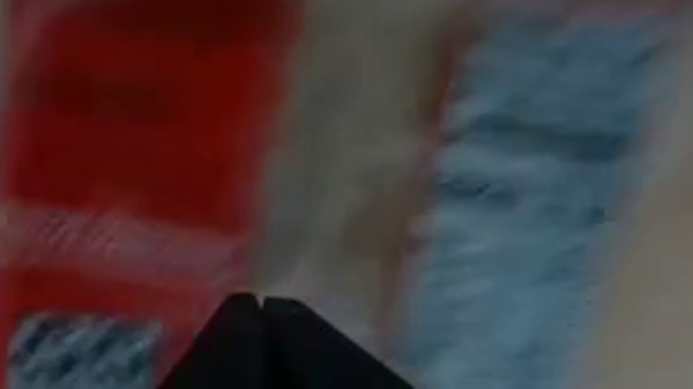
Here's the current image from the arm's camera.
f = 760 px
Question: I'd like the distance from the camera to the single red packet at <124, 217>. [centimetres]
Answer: 13.0cm

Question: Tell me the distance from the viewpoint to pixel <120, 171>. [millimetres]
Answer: 129mm

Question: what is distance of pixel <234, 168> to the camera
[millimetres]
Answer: 137mm

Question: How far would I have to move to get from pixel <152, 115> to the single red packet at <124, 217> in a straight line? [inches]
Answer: 0.7in

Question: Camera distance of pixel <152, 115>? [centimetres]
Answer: 12.9cm

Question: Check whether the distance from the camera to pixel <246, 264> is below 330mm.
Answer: Yes

